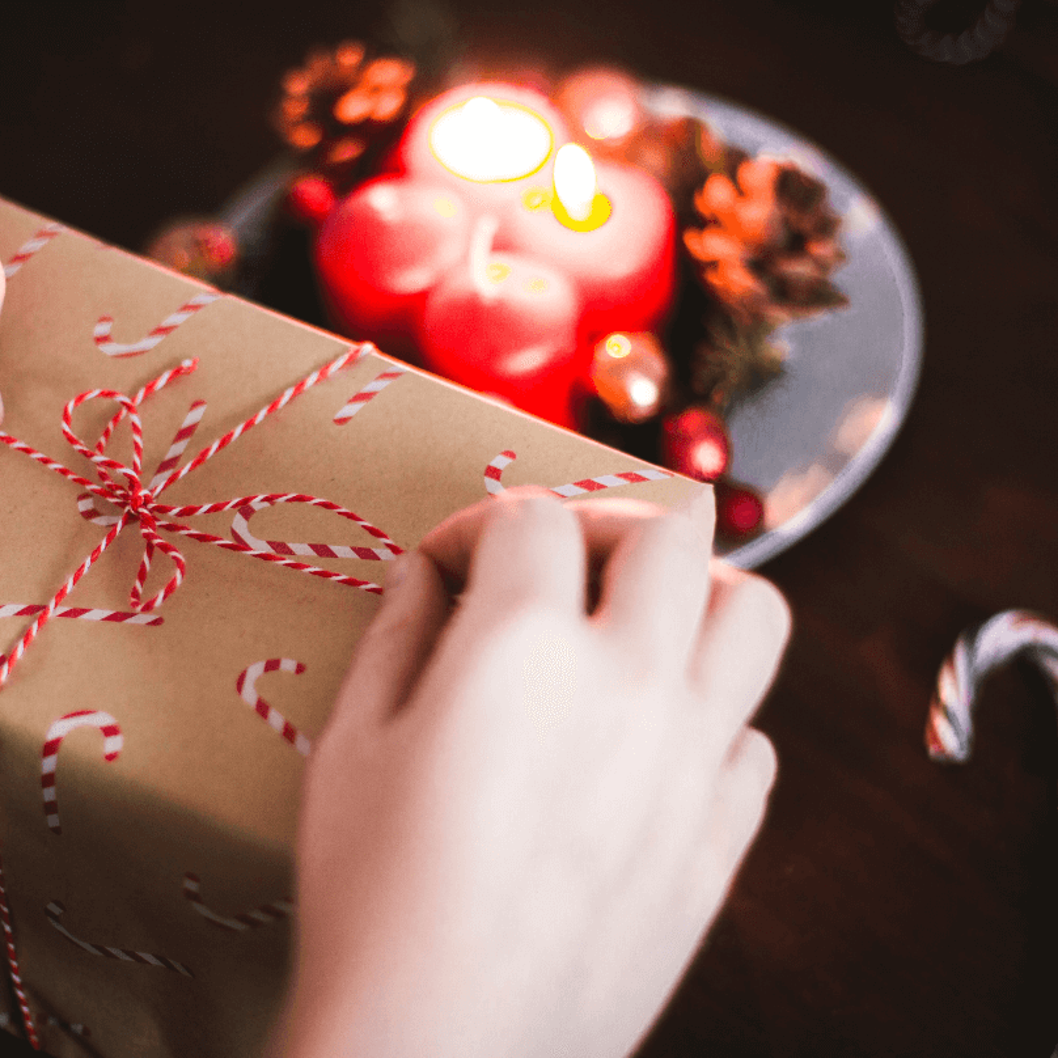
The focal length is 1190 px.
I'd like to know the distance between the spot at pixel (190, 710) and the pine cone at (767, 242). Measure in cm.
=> 25.3 cm.
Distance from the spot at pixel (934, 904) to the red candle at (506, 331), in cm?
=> 19.9 cm.
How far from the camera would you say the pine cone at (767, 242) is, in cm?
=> 39.0 cm.
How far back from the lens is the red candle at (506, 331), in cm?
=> 35.2 cm.
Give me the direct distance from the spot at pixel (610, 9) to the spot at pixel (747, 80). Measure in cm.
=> 7.6 cm.
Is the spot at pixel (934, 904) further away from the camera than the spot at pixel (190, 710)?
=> Yes.
